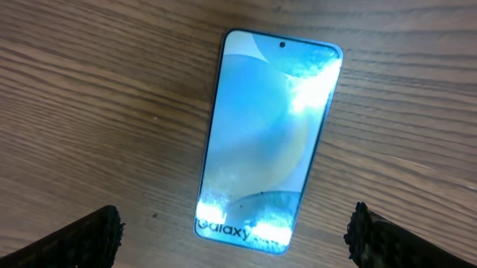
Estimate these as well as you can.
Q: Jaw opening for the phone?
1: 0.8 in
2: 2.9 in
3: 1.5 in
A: 2
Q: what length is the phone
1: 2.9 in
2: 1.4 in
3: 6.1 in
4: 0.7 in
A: 3
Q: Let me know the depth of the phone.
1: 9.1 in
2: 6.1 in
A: 2
